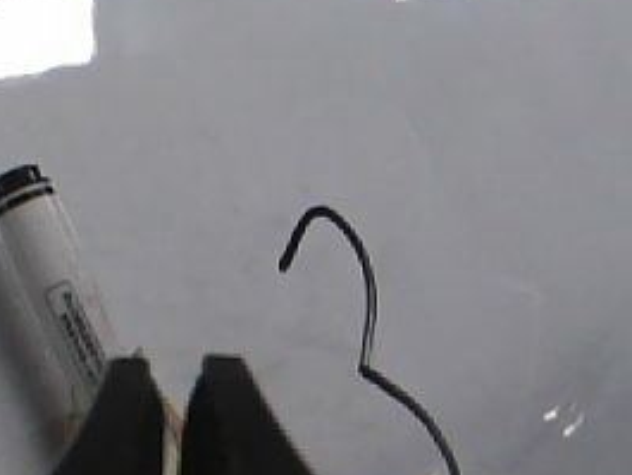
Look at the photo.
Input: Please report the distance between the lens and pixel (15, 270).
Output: About 27.0 cm
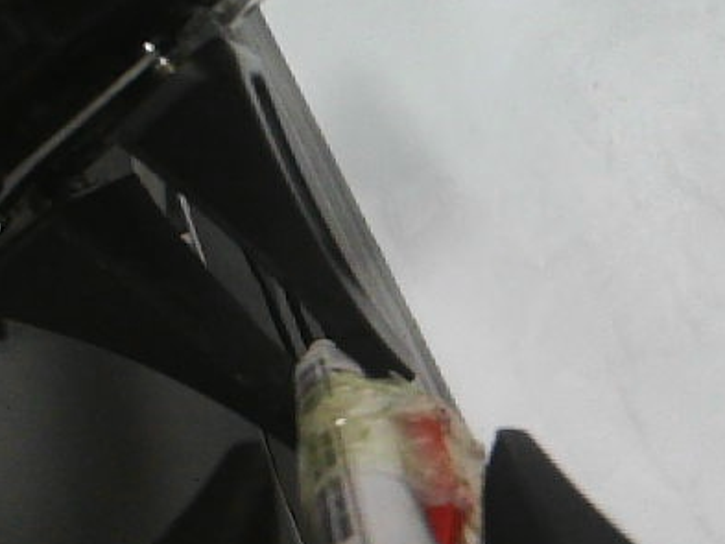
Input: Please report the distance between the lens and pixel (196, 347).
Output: About 16.6 cm
